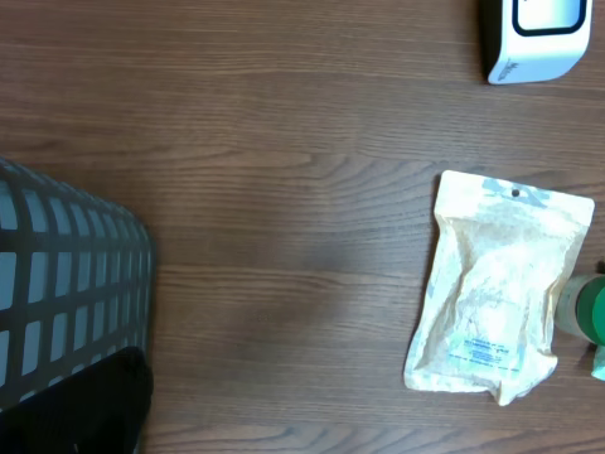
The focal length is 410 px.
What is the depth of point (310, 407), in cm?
42.2
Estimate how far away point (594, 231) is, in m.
0.449
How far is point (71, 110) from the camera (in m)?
0.417
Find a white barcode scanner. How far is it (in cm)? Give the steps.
Pixel: (536, 30)
Endpoints: (483, 42), (587, 42)
Size in pixels = 587 − 483 = 104 px
True size ≈ 9.9 cm
Distance from the camera = focal length × true size / size in pixels = 410 × 9.9 / 104 = 39.0 cm
